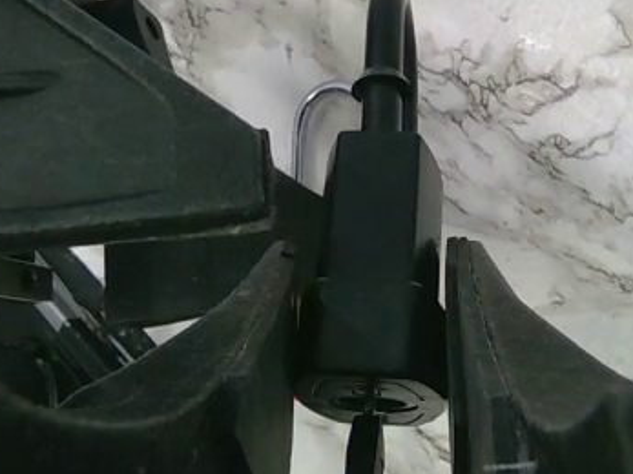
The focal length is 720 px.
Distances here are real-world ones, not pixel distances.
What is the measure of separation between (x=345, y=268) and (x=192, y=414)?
58mm

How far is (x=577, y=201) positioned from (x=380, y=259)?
0.177m

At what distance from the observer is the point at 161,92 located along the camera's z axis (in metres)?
0.106

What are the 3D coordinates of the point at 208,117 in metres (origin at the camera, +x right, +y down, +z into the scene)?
(-0.015, -0.017, 0.104)

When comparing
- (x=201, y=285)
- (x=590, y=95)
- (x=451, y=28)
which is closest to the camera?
(x=201, y=285)

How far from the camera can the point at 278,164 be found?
353mm

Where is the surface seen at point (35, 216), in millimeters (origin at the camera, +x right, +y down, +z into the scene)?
(-39, -3, 105)

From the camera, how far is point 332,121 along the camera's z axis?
0.336 meters

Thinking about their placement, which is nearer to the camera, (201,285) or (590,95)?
(201,285)

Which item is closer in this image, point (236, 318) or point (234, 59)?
point (236, 318)

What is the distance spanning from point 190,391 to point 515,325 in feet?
0.143

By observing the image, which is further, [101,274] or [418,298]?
[101,274]

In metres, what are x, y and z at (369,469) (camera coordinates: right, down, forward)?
(0.009, 0.040, 0.128)

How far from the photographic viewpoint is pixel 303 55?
0.345 meters

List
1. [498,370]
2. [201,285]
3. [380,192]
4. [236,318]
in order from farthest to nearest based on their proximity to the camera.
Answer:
[201,285]
[380,192]
[236,318]
[498,370]

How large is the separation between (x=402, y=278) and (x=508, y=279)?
0.589 feet

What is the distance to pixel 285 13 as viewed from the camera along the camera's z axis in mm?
351

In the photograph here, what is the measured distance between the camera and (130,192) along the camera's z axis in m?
0.104

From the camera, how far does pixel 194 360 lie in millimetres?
91

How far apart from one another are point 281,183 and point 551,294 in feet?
0.471

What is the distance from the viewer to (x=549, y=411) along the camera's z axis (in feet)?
0.212

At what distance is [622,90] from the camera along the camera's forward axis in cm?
26.4

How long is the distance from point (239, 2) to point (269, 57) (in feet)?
0.119
